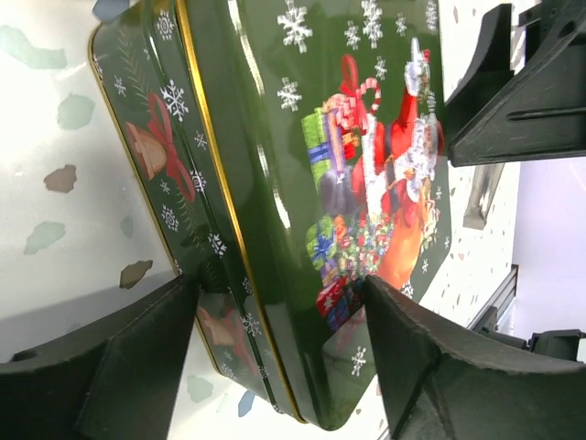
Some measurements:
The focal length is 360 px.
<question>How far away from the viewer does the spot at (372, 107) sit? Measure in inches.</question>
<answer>The spot at (372, 107) sits about 5.4 in away.</answer>
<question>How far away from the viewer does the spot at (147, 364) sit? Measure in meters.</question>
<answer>Around 0.098 m.</answer>
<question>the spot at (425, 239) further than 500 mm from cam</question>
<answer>No.</answer>
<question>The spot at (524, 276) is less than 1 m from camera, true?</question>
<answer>Yes.</answer>
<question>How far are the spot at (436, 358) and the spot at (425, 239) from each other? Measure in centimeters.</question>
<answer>It comes to 13.3 cm.</answer>
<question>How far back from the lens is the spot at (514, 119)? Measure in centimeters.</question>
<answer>Roughly 18.4 cm from the viewpoint.</answer>
